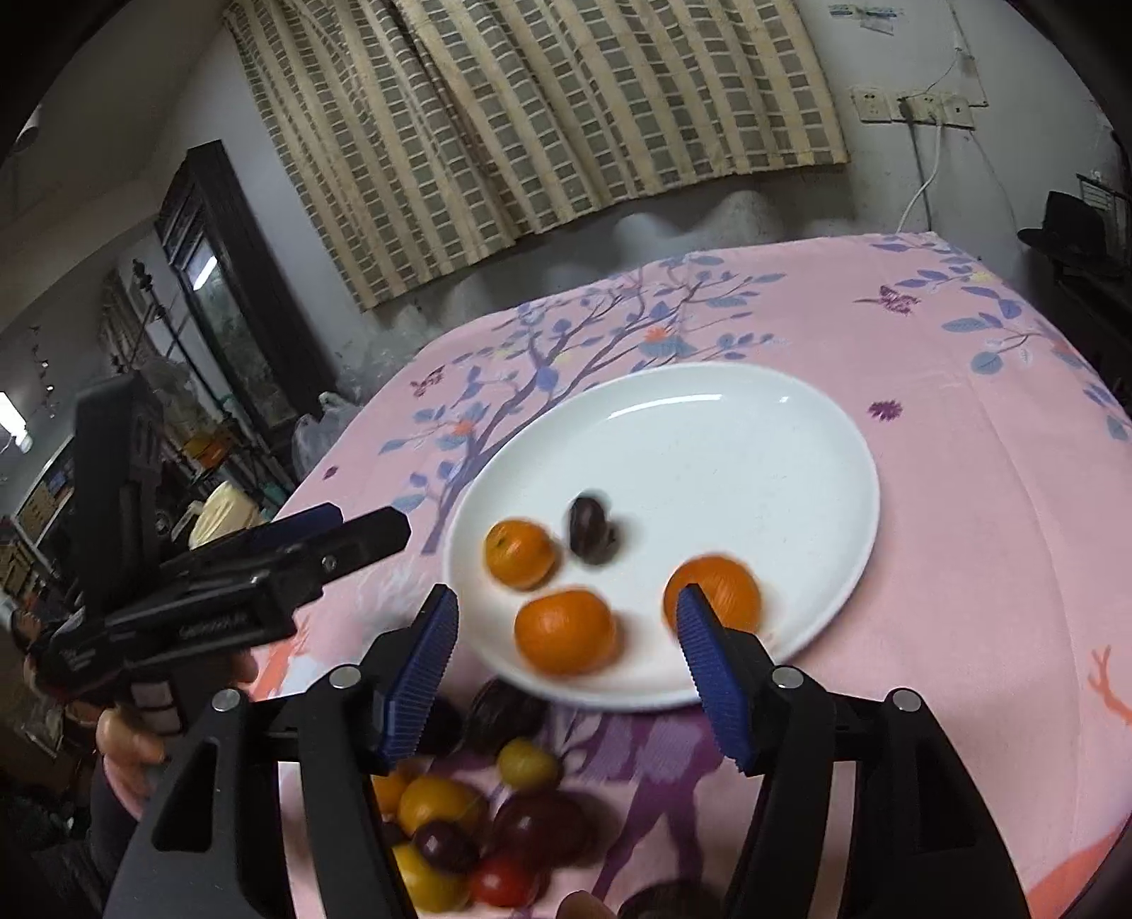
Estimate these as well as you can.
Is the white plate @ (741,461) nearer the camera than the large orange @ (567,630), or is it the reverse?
the large orange
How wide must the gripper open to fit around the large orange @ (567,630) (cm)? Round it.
around 4 cm
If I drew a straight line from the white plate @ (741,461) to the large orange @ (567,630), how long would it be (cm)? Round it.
around 16 cm
